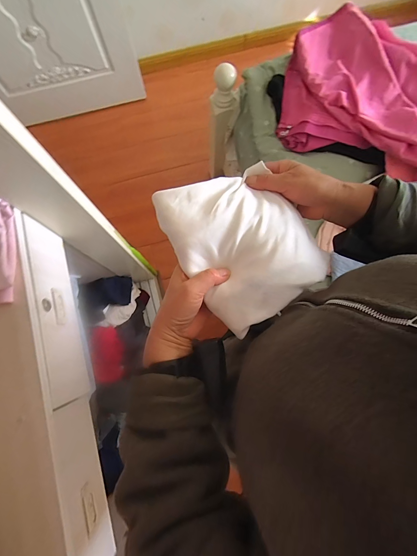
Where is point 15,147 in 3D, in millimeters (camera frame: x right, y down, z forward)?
(-256, -172, 364)

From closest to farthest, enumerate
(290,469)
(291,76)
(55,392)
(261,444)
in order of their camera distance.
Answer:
(290,469)
(261,444)
(55,392)
(291,76)

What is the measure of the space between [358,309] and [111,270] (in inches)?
32.70

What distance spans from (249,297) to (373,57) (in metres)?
0.915

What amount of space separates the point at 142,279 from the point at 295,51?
89.7 cm

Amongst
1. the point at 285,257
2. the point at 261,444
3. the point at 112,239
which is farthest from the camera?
the point at 112,239

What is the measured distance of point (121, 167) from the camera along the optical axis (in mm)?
1311

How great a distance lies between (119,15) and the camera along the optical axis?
1070mm

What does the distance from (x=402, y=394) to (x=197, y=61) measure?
5.715ft

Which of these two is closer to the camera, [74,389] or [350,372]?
[350,372]

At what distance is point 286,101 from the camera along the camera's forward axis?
2.615ft

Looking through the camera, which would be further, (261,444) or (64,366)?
(64,366)

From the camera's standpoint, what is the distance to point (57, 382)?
0.458 meters

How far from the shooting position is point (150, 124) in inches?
57.24

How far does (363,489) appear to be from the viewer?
0.153 metres

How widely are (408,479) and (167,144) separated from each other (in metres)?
1.375

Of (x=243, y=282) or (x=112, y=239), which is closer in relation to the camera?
(x=243, y=282)

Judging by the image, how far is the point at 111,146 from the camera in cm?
152.6

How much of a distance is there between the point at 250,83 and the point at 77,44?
0.794 metres

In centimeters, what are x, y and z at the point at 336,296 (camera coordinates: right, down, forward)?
(12.4, 1.8, 27.0)

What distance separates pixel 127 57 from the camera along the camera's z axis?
1.210m

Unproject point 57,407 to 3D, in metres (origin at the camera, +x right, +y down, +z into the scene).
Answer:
(-0.240, 0.205, 0.436)

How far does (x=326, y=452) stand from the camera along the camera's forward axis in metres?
0.175
